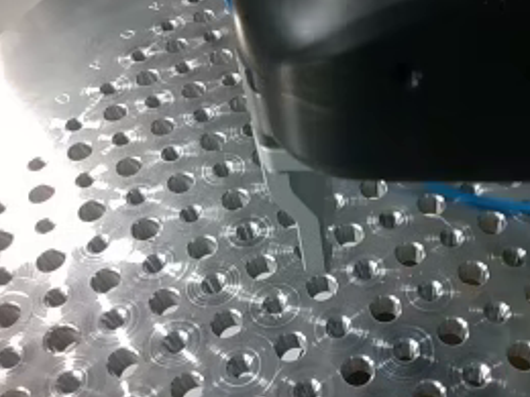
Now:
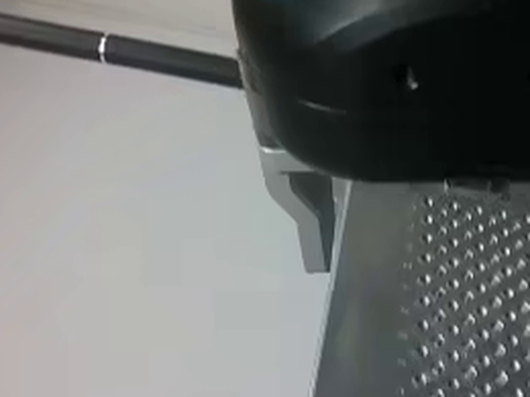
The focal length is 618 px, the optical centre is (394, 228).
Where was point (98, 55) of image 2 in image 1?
out of view
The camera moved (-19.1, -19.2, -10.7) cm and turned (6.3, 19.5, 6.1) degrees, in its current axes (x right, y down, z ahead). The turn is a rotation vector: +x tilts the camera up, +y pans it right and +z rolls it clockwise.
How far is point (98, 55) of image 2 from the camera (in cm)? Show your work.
Match in image 1: out of view, so can't triangulate
Estimated depth: about 60.1 cm
